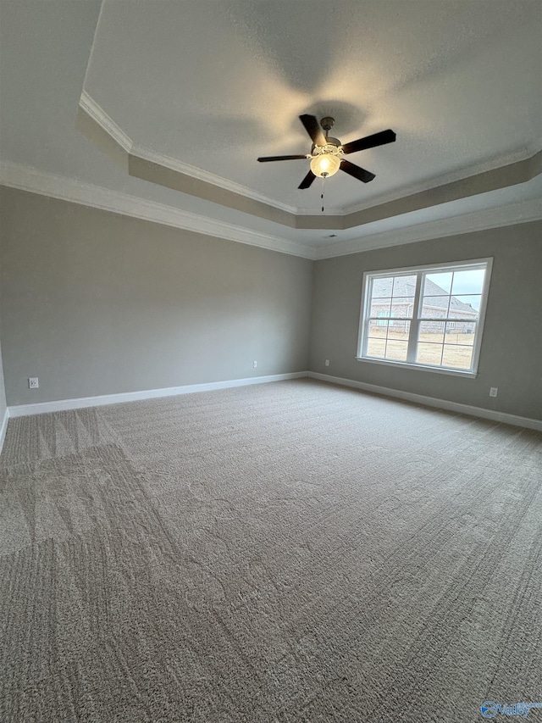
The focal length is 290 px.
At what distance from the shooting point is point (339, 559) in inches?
60.1

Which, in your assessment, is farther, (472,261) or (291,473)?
(472,261)

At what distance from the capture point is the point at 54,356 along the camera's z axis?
3488 mm

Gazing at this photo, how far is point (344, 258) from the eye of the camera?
5609 millimetres

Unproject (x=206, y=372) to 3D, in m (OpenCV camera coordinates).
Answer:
(-1.09, 0.19, 4.84)

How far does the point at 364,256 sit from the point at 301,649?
542 cm

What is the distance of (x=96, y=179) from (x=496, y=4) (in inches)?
144

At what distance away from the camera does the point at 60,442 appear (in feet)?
9.05

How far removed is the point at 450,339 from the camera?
430 centimetres

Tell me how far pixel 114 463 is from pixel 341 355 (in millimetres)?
4428

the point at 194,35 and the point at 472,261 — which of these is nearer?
the point at 194,35

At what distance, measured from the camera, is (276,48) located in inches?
74.3

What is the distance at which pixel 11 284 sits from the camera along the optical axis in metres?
3.17

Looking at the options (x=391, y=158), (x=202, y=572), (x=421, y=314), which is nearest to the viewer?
(x=202, y=572)

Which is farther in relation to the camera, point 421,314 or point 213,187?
point 421,314

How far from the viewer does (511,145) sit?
9.12 feet

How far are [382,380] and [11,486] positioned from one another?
16.2 feet

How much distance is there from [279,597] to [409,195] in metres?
4.53

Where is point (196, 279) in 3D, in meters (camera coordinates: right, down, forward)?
(-1.18, -1.30, 4.53)

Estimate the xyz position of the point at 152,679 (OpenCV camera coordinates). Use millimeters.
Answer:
(-403, 1076, 973)

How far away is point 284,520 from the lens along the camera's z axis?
182 centimetres

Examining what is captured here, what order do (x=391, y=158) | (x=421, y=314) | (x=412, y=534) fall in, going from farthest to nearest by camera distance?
(x=421, y=314)
(x=391, y=158)
(x=412, y=534)

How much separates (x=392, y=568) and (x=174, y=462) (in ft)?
5.82
